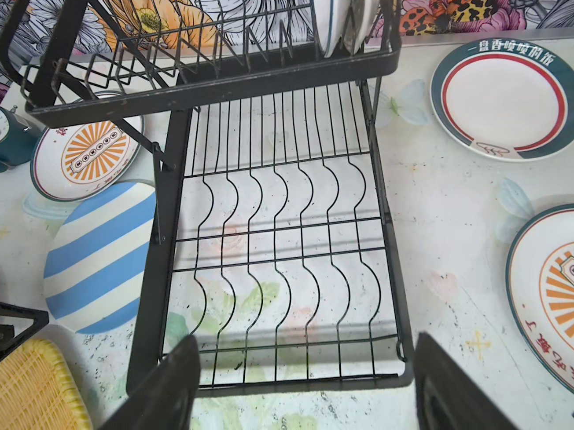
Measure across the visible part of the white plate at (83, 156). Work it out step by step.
Actual size ~ 18.0 cm
Edges: (30, 169), (137, 154)
Apparent size = sqrt((137 - 30)**2 + (169 - 154)**2) = 108 px
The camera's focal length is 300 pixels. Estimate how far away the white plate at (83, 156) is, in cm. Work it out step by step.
Depth = focal length * actual size / apparent size = 300 * 18.0 / 108 = 50.0 cm
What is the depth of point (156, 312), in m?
0.346
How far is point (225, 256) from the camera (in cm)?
40.3
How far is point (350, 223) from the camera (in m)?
0.395
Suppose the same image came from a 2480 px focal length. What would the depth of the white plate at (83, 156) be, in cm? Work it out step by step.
Depth = focal length * actual size / apparent size = 2480 * 18.0 / 108 = 413.3 cm
